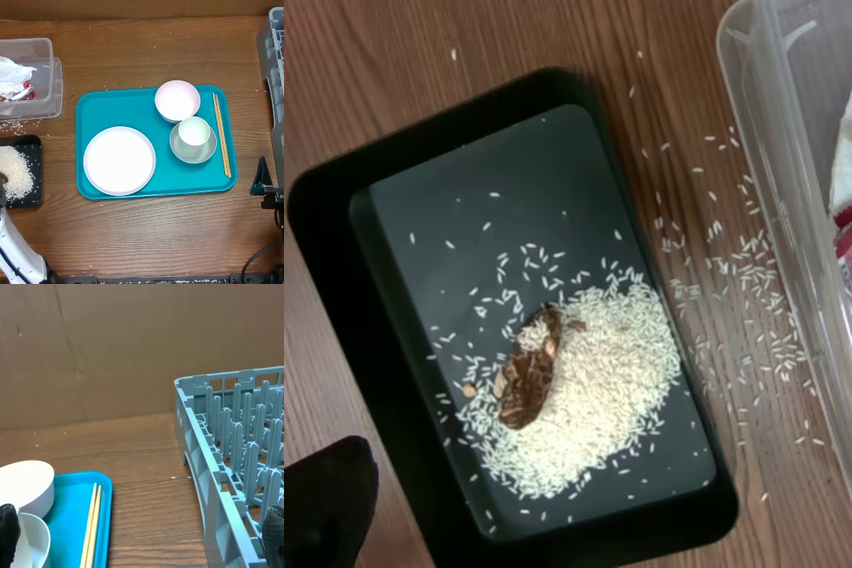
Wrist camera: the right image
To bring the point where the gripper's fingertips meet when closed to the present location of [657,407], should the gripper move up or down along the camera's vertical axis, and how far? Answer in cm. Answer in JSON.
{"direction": "down", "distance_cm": 4.2}

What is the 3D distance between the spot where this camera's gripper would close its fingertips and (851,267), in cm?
20.2

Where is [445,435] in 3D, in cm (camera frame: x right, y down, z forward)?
(-7.9, 10.0, 34.6)

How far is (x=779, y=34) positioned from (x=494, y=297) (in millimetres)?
222

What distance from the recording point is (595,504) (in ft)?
1.085

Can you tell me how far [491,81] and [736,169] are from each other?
15.2 cm

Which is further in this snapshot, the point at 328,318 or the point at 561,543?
the point at 561,543

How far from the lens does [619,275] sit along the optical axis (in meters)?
0.305

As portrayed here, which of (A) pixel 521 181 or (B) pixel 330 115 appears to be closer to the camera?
(A) pixel 521 181

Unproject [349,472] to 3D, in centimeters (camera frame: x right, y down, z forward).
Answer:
(-3.7, 3.2, 9.1)

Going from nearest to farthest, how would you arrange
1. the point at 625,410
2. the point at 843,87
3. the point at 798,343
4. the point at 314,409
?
the point at 843,87 < the point at 798,343 < the point at 625,410 < the point at 314,409

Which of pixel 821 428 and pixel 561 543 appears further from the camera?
pixel 561 543

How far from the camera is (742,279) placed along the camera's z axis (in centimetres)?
29.2

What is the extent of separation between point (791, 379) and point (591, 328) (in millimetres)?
124

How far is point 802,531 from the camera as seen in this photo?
12.03 inches

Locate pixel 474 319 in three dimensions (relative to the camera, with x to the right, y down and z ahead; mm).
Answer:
(-58, 22, 330)

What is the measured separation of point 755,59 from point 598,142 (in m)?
0.098

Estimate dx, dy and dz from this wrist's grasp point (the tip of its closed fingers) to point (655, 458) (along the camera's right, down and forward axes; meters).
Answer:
(0.046, 0.076, 0.223)

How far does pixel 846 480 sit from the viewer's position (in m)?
0.295

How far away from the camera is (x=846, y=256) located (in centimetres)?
23.8

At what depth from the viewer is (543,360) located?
0.996 feet

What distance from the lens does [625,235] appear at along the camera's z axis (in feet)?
0.987

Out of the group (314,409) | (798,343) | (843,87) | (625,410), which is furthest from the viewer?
(314,409)

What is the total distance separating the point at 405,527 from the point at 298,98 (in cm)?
29.0

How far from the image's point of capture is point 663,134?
29.0 centimetres

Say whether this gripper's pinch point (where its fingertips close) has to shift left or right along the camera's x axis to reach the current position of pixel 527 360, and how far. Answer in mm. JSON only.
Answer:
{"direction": "left", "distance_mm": 32}

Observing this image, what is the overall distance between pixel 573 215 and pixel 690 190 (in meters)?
0.070
